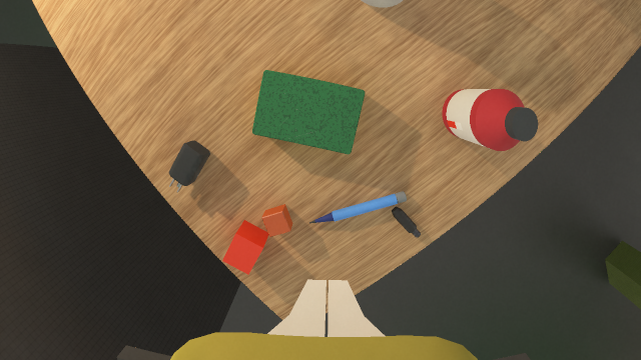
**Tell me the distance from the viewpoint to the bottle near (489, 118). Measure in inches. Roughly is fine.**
roughly 10 inches

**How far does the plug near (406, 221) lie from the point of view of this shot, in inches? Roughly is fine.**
roughly 15 inches

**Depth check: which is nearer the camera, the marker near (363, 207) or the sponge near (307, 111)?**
the sponge

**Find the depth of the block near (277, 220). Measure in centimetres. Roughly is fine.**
roughly 38 centimetres

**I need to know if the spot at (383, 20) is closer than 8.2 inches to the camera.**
no

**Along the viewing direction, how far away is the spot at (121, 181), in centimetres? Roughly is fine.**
roughly 72 centimetres

